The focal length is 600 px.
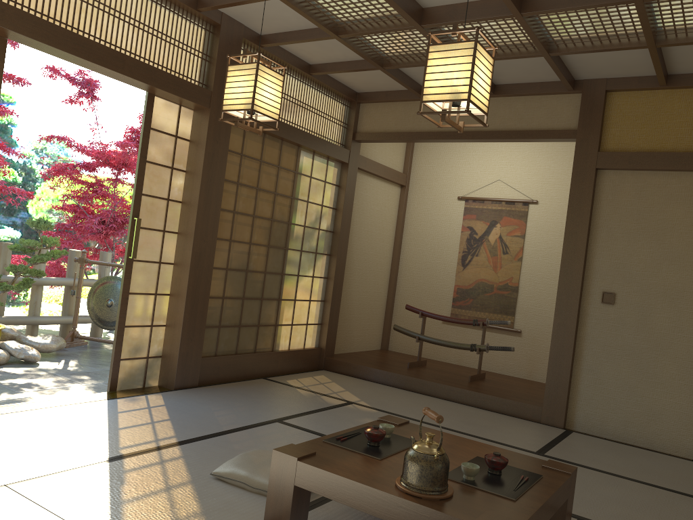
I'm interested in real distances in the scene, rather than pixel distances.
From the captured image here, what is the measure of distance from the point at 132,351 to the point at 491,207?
433 cm

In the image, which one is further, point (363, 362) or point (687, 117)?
point (363, 362)

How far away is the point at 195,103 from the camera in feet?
15.1

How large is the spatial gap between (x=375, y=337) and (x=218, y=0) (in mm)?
4394

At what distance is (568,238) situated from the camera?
516 cm

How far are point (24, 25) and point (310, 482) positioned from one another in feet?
9.95

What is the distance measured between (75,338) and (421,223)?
421 centimetres

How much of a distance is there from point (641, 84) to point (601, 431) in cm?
289

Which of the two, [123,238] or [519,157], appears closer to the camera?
[519,157]

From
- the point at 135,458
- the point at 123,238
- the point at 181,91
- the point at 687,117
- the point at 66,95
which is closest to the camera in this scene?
the point at 135,458

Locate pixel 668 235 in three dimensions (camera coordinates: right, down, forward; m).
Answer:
(2.59, -0.20, 4.82)

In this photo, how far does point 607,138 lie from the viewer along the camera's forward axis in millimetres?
5122

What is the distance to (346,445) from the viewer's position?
2.66m

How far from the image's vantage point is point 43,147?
990 cm

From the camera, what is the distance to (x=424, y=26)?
4.29 meters

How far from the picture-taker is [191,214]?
474 centimetres

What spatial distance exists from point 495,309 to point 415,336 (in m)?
1.06

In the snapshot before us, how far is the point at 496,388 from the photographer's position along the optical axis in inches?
229

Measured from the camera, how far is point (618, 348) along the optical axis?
16.3 feet

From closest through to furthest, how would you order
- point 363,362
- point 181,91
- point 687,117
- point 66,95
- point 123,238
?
point 181,91
point 687,117
point 363,362
point 66,95
point 123,238

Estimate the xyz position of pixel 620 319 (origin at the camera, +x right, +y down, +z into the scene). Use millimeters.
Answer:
(2265, 496, 4965)

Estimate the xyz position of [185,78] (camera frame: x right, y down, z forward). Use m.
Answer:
(-1.23, -1.39, 4.60)

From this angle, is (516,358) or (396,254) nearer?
(516,358)
